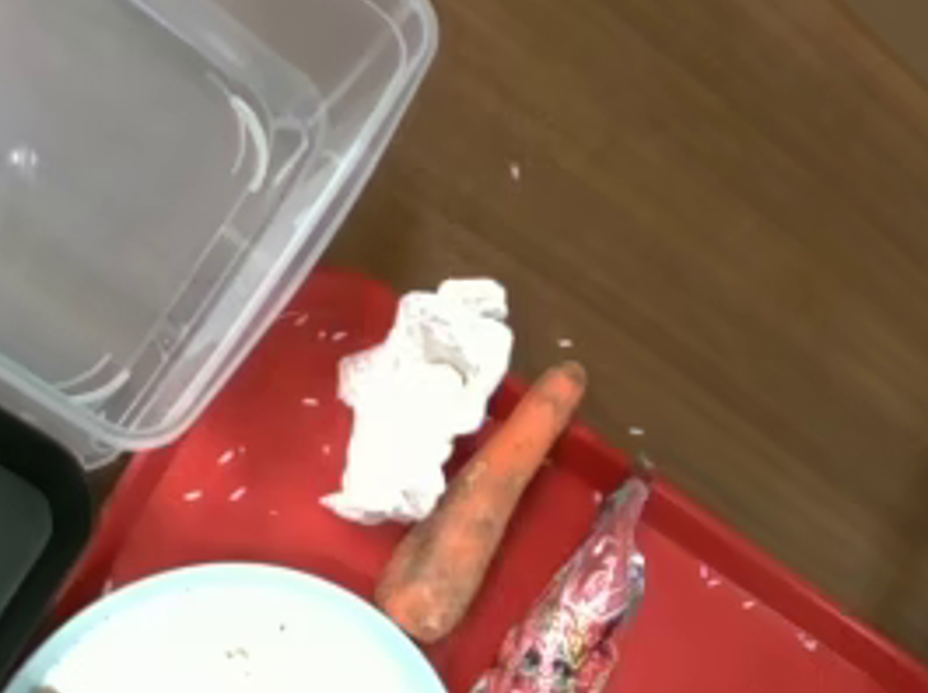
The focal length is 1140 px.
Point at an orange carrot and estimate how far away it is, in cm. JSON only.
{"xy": [435, 572], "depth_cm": 42.1}
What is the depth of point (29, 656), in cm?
38.8
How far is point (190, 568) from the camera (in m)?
0.402
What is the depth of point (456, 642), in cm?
45.6
